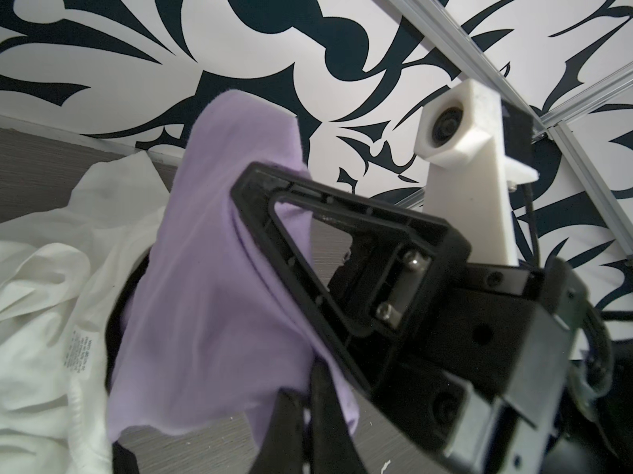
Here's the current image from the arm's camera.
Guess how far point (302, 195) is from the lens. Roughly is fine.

10 centimetres.

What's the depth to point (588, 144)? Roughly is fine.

60 centimetres.

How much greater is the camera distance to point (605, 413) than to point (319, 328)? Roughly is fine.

2 centimetres.

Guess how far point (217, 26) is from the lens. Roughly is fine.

33 centimetres.

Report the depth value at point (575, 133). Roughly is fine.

62 centimetres.

